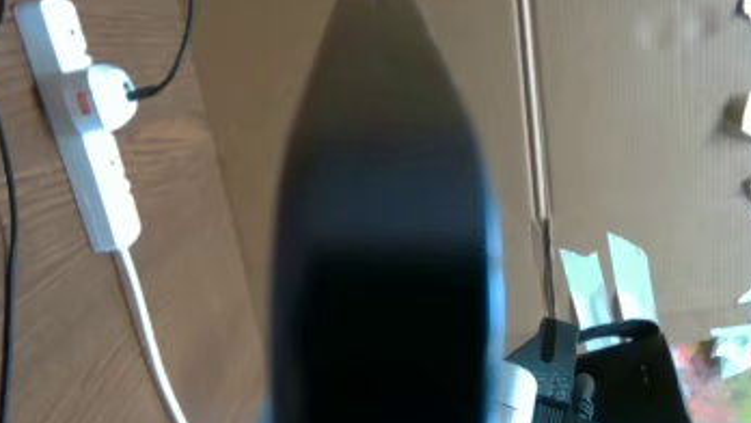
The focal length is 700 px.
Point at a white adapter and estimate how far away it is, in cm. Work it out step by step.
Pixel: (83, 85)
Edges: (54, 132), (134, 105)
Size in pixels = sqrt((134 - 54)**2 + (132 - 105)**2) = 84 px
True size ~ 6.6 cm
Distance = focal length * true size / size in pixels = 700 * 6.6 / 84 = 55.0 cm
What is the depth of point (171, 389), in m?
0.721
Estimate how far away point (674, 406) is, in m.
0.248
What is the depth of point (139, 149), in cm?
72.0
